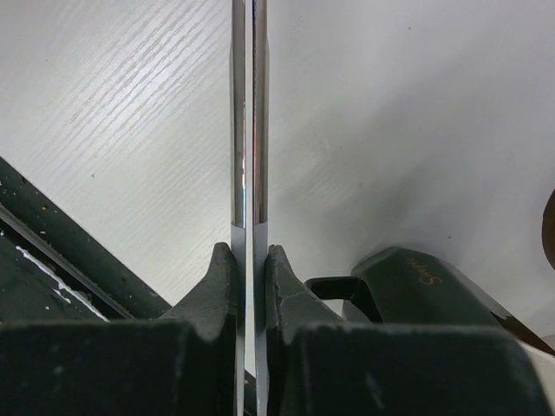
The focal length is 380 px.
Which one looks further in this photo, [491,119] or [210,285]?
[491,119]

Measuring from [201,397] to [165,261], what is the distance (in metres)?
0.22

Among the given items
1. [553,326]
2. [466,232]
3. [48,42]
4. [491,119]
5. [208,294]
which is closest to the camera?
[208,294]

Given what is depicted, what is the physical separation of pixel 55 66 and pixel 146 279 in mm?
143

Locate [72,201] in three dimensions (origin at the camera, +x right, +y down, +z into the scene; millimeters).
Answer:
(-132, -4, 233)

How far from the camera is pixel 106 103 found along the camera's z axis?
0.703 ft

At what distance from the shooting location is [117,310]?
268 millimetres

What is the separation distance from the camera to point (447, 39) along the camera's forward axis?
212 mm

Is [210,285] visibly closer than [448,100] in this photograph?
Yes

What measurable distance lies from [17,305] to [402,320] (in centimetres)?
25.3

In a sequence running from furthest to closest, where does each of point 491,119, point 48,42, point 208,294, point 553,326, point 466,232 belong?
point 553,326 > point 466,232 > point 491,119 > point 48,42 > point 208,294

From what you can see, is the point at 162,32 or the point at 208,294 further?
the point at 162,32

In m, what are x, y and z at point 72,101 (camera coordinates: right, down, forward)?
(-0.121, -0.062, 0.213)

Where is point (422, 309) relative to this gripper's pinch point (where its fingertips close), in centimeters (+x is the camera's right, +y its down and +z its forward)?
(7.3, 2.8, 2.0)

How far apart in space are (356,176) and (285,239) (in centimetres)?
6.1

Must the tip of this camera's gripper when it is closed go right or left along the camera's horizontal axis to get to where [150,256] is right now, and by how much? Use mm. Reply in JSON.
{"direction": "left", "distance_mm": 76}

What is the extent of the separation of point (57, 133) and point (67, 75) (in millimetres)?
35

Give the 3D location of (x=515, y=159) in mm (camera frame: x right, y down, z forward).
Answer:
(145, -29, 236)

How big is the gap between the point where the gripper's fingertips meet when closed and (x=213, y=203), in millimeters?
95

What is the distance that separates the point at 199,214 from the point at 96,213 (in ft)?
0.22

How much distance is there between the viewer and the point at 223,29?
8.04 inches

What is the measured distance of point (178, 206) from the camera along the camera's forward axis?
9.33 inches

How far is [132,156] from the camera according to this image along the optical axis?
0.23 metres

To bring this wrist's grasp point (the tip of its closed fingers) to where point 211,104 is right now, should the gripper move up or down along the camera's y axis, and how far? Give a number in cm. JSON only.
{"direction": "up", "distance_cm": 7.8}

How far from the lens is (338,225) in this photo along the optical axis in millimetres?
245

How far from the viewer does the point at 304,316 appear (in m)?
0.08

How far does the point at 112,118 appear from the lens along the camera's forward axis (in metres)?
0.22
